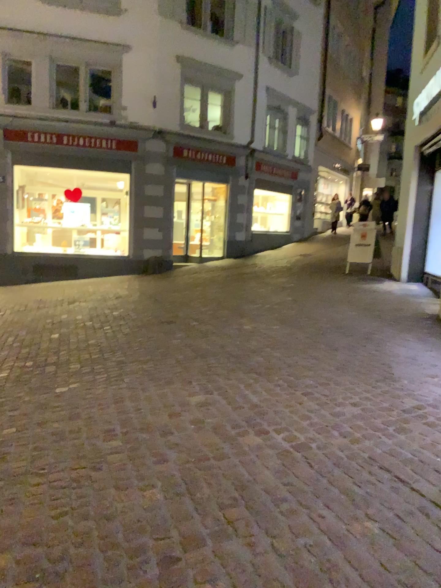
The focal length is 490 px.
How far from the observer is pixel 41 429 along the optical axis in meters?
3.18

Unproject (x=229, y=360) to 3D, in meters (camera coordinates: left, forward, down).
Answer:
(-0.09, 4.39, 0.66)

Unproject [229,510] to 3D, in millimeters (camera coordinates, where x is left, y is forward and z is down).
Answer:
(-44, 2135, 975)

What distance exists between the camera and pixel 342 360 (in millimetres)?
4238

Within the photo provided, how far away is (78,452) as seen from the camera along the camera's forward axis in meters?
2.82

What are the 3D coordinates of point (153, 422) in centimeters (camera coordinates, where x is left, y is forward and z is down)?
(42, 315, 87)

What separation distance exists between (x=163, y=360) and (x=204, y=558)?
8.92ft

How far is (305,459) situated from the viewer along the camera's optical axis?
2.53 metres

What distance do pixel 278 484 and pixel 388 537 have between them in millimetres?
568

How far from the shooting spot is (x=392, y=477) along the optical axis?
90.9 inches

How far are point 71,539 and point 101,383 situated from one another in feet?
6.64

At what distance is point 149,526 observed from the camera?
2.07 metres

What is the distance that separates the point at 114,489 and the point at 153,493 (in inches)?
8.4

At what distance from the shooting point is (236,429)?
296 cm

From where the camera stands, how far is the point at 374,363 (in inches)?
163

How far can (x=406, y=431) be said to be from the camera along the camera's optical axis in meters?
2.79

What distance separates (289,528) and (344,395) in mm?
1560
